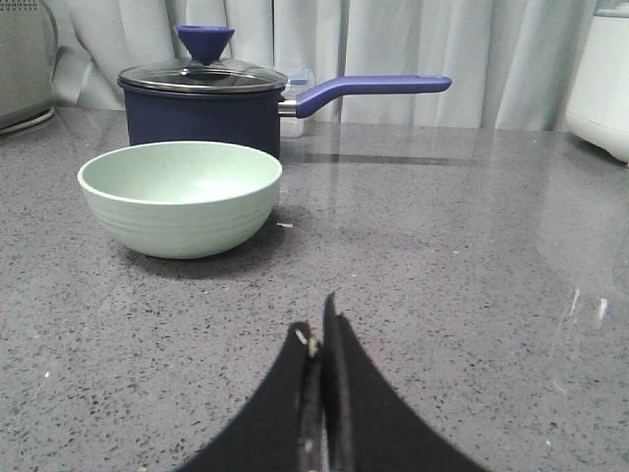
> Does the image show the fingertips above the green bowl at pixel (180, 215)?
no
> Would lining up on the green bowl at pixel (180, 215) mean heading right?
no
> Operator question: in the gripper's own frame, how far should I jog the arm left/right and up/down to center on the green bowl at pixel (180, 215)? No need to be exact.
0.08 m to the left, 0.02 m down
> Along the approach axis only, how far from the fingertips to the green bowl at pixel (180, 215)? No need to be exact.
0.16 m
